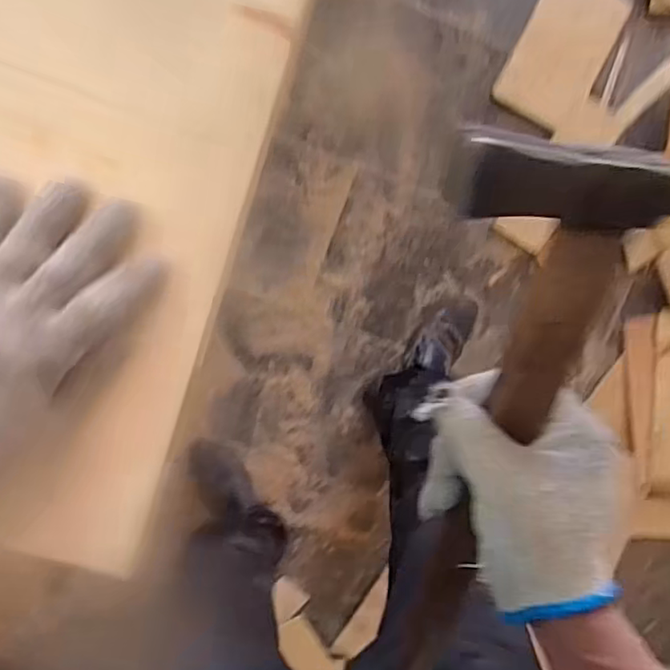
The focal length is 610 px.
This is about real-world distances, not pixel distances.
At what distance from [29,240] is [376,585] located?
3.681 ft

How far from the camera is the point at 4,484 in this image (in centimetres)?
32.8

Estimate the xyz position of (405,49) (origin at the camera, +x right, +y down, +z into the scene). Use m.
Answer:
(0.127, -0.523, 1.170)

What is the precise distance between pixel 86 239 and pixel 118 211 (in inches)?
0.94

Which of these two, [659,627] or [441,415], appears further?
[659,627]

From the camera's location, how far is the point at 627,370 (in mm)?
1274

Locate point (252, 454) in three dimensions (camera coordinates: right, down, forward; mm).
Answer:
(-180, 257, 1303)

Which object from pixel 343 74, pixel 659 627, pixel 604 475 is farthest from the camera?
pixel 659 627

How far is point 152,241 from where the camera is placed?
0.346 m

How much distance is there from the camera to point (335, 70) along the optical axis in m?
1.187

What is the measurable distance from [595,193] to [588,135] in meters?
1.104

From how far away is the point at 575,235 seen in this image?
26.6 centimetres

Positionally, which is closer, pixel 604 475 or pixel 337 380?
pixel 604 475

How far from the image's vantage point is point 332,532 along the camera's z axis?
1.271m

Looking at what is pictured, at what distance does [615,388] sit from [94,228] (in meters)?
1.202

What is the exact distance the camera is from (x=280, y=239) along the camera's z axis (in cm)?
122.1

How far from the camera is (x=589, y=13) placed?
1.220 m

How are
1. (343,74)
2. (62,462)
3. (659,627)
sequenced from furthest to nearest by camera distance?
(659,627) > (343,74) > (62,462)

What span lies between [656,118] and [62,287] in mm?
1231

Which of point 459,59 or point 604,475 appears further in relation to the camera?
point 459,59

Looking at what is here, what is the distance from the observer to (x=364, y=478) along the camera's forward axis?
1260mm

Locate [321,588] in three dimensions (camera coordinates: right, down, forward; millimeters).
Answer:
(-28, 538, 1267)

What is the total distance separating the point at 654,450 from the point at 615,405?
116mm
